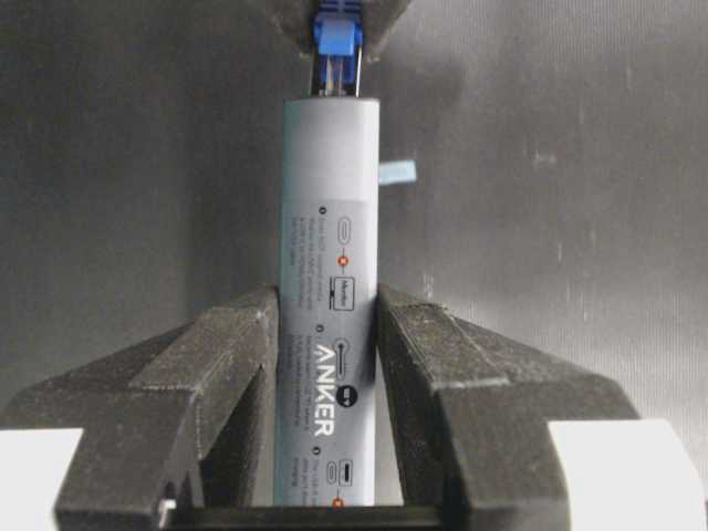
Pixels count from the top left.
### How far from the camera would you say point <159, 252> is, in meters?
0.226 m.

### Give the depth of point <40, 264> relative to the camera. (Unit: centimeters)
22.8 cm.

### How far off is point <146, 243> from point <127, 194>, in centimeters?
1.8 cm.

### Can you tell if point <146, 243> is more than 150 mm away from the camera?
Yep.

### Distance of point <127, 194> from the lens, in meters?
0.228 m.

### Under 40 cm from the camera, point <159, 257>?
Yep.

